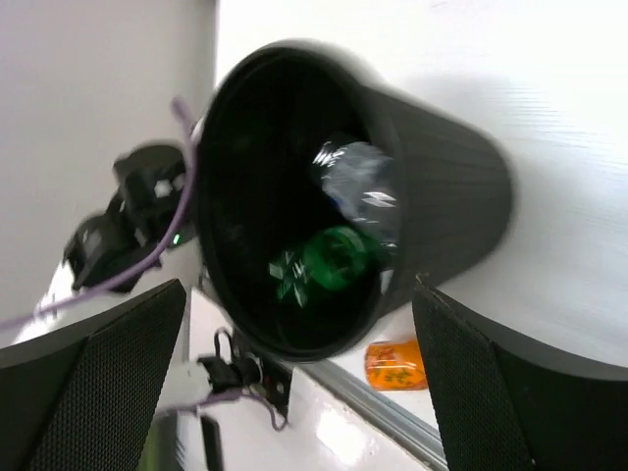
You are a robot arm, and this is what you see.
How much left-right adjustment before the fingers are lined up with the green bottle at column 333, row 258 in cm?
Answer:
right 2.5 centimetres
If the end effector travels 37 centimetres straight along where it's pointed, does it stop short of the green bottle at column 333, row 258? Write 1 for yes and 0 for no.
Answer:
0
